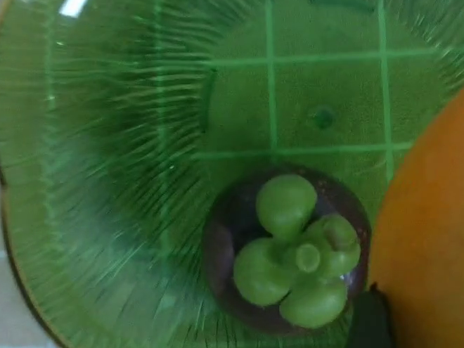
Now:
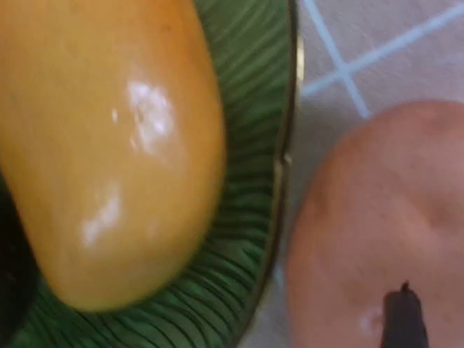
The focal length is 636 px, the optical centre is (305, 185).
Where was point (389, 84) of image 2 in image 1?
out of view
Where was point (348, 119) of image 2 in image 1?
out of view
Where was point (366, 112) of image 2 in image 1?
out of view
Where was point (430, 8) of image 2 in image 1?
out of view
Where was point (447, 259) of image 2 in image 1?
out of view
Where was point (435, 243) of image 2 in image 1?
out of view
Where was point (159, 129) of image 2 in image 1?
out of view
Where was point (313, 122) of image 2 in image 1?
out of view
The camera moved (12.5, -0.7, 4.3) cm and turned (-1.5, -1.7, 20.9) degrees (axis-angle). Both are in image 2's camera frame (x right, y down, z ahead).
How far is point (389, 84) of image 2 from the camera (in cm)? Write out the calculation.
Match in image 1: out of view, so can't triangulate
Depth by eye ~ 20.2 cm
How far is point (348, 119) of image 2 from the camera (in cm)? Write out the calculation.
Match in image 1: out of view, so can't triangulate
Depth by eye ~ 20.4 cm
